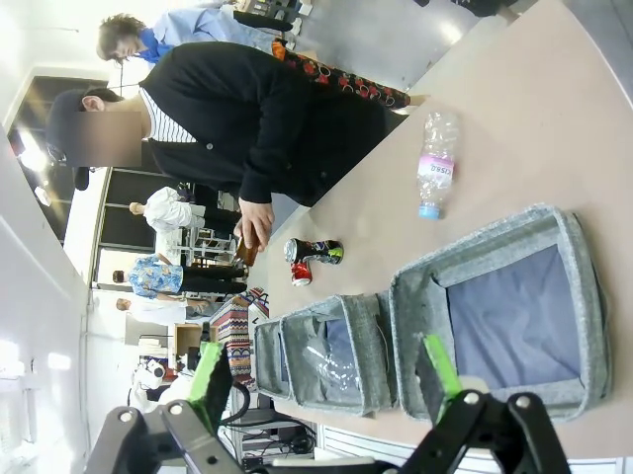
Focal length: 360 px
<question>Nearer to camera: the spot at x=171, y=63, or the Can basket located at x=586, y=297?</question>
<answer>the Can basket located at x=586, y=297</answer>
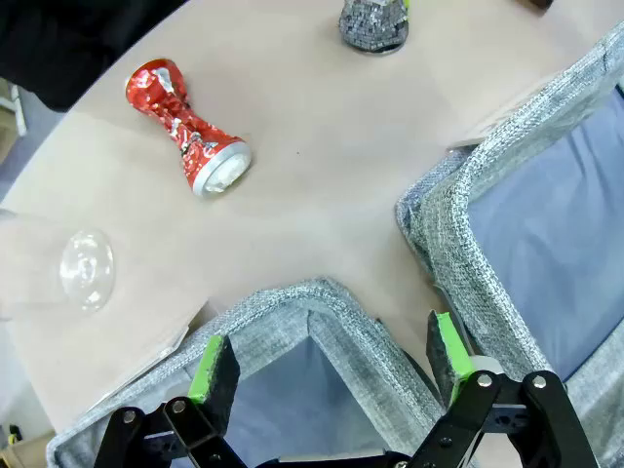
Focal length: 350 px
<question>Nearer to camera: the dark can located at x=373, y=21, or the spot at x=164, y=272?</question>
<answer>the dark can located at x=373, y=21</answer>
